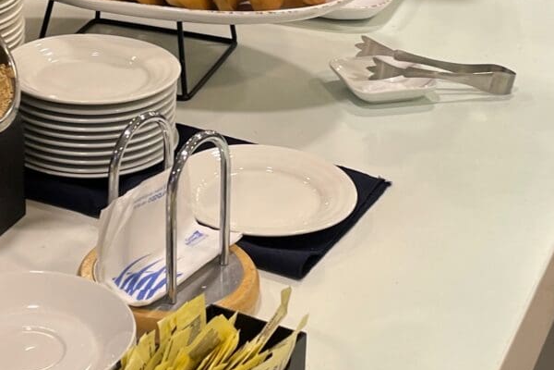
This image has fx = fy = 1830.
**Question:** Checking: how far is the white plate at (209, 17) from my camera right now (m)? Use a full sentence.
**Answer:** In camera coordinates, the white plate at (209, 17) has a depth of 2.16 m.

**Question:** Checking: how far is the spot at pixel (352, 183) from my camera right now (m)? Use a full sentence.
**Answer:** In camera coordinates, the spot at pixel (352, 183) has a depth of 2.02 m.

**Question:** Checking: how far is the navy blue placemat at (255, 247) from my camera right now (m)? Use a full sentence.
**Answer:** In camera coordinates, the navy blue placemat at (255, 247) has a depth of 1.91 m.

**Question:** Checking: how far is the black metal stand at (180, 40) from my camera right now (m)? Use a full sentence.
**Answer:** In camera coordinates, the black metal stand at (180, 40) has a depth of 2.23 m.

**Question:** Checking: how far is the spot at pixel (432, 215) from my camera right now (m)? Use a full sentence.
**Answer:** In camera coordinates, the spot at pixel (432, 215) has a depth of 2.01 m.

**Question:** Checking: how far is the spot at pixel (245, 275) from my camera right now (m)? Use a full sentence.
**Answer:** In camera coordinates, the spot at pixel (245, 275) has a depth of 1.83 m.

**Question:** How far does the spot at pixel (122, 228) lie from the point of view of this shot (m)? Use a full sentence.
**Answer:** In this image, the depth of the spot at pixel (122, 228) is roughly 1.81 m.

